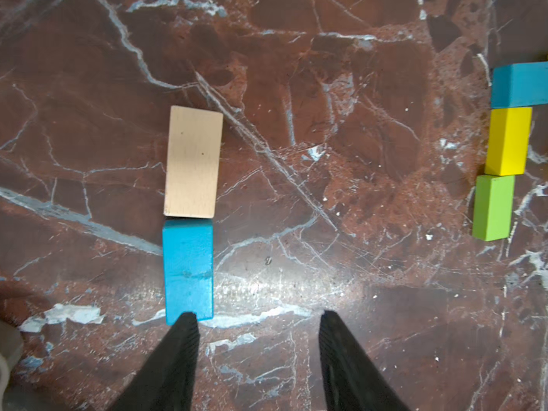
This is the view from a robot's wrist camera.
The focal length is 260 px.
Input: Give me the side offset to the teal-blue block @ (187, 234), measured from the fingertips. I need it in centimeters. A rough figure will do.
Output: Left by 4 cm.
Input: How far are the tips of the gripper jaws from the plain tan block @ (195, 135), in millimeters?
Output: 98 mm.
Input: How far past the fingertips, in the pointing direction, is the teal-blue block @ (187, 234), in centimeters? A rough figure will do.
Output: 6 cm.
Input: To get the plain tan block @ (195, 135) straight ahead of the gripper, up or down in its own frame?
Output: Up.
